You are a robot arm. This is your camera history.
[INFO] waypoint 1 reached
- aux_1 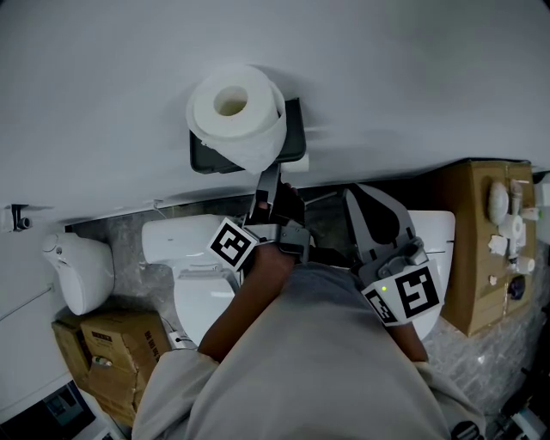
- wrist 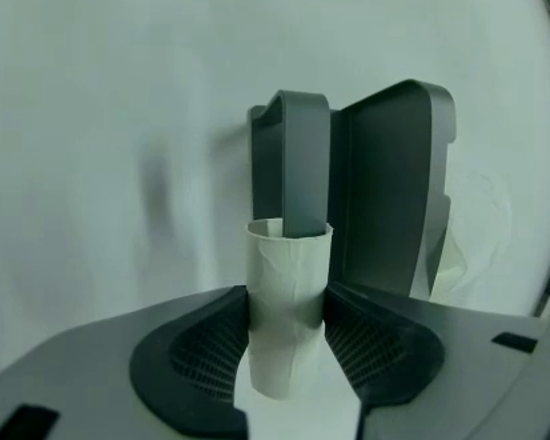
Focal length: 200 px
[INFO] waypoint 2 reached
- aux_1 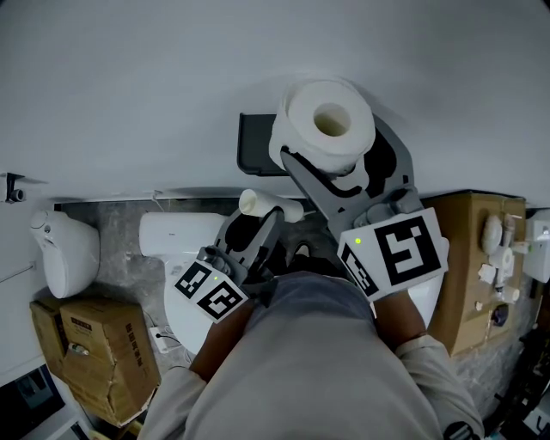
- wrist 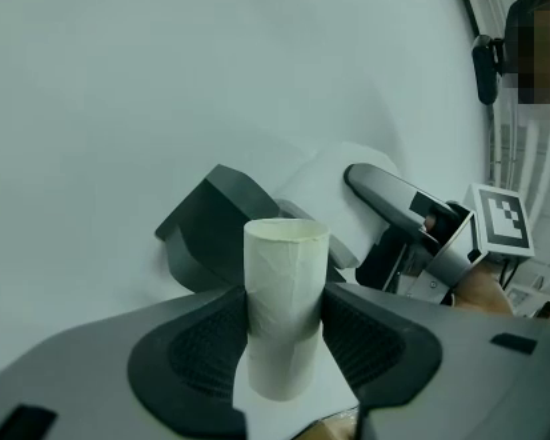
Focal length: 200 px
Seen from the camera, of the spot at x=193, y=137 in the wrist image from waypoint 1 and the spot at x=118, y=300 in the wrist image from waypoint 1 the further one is the spot at x=118, y=300 in the wrist image from waypoint 1.
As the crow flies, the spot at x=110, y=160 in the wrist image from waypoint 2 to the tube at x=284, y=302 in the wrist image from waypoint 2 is 18.5 centimeters.
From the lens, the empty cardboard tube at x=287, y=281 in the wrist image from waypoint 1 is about 8.0 centimeters away.
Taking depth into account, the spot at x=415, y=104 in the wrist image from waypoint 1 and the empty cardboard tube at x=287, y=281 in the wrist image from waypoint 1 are 9.8 centimeters apart.
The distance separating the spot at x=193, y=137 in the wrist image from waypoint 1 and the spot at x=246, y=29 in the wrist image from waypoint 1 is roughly 9.4 centimeters.
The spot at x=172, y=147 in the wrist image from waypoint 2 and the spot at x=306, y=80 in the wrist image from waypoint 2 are 17.7 centimeters apart.
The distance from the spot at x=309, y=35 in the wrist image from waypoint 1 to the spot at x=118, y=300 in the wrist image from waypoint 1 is 28.1 centimeters.
